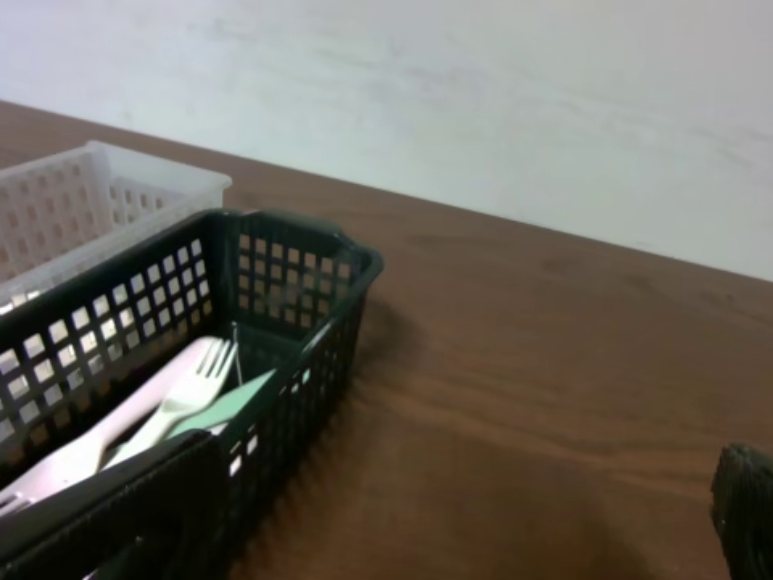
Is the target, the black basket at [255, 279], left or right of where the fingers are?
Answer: left
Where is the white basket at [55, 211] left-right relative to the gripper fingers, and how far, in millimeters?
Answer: 285 millimeters to the left
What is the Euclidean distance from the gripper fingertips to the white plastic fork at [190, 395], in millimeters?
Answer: 254 millimeters
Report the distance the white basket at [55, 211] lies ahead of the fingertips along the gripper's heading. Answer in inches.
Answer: 10.8 inches
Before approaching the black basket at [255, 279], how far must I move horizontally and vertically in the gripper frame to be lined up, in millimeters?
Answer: 145 millimeters to the left / 72 millimeters down
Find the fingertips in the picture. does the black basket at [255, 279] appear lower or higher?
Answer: higher
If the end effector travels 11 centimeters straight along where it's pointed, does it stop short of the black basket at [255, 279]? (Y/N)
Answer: Y
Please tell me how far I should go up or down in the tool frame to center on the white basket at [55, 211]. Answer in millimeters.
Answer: 30 millimeters down
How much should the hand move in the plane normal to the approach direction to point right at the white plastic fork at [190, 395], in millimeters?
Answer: 156 millimeters to the left / 107 millimeters down
